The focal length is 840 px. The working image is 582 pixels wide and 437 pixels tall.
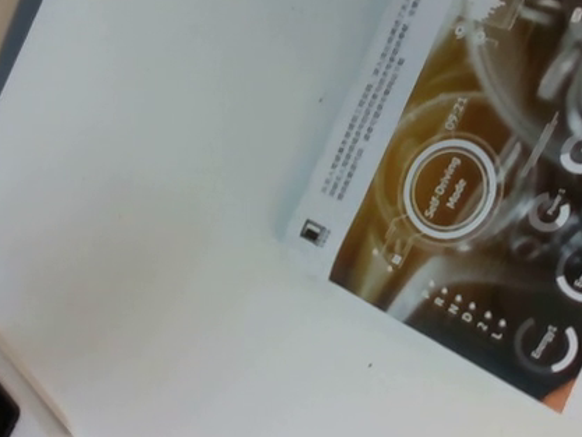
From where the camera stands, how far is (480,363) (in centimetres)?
28.9

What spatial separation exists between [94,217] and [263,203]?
126mm

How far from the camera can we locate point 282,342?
1.184 feet

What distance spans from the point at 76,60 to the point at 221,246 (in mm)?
180

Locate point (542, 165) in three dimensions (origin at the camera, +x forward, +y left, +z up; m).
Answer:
(0.288, -0.086, 0.018)

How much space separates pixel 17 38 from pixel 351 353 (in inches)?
15.06

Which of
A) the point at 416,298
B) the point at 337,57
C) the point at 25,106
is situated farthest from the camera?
the point at 25,106

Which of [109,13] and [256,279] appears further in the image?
[109,13]

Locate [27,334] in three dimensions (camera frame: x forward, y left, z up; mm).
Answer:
(489, 149, -66)

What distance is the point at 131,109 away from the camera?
464 millimetres

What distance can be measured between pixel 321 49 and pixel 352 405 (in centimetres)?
15.8

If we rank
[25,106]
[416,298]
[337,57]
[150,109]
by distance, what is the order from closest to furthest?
[416,298] → [337,57] → [150,109] → [25,106]

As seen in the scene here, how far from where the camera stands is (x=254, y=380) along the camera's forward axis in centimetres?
36.7

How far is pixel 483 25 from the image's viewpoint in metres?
0.317

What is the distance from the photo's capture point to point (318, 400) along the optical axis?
0.342m

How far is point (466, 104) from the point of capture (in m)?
0.315

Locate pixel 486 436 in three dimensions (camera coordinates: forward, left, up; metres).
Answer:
(0.290, -0.068, -0.076)

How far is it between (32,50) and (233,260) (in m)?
0.238

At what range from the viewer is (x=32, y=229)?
50.6cm

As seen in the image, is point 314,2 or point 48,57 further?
point 48,57

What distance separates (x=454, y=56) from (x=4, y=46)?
396 mm

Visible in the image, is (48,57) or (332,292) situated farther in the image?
(48,57)

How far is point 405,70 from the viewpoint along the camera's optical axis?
13.34 inches
